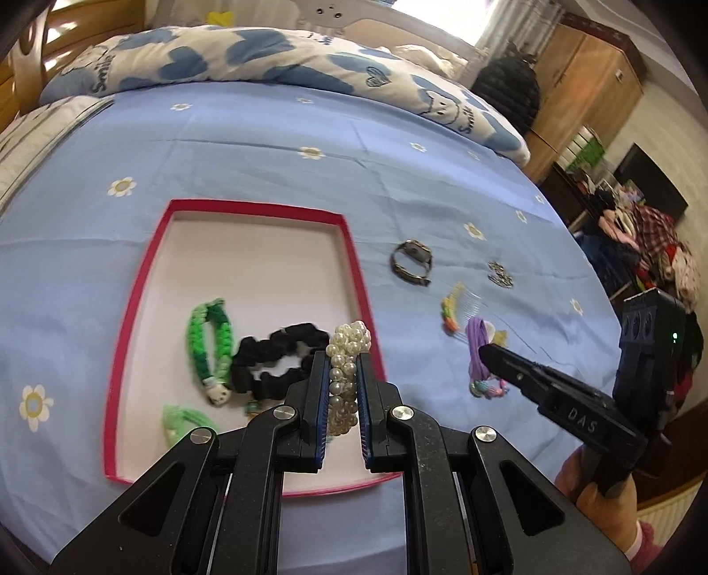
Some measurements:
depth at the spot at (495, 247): 459 mm.
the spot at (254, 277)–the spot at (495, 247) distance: 435 mm.
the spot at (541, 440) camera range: 230 mm.
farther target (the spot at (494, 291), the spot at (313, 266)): The spot at (494, 291).
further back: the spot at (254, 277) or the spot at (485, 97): The spot at (485, 97).
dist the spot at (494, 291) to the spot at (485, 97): 2119 mm.
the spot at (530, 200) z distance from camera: 748 mm.
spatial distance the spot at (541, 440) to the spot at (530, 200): 832 mm.
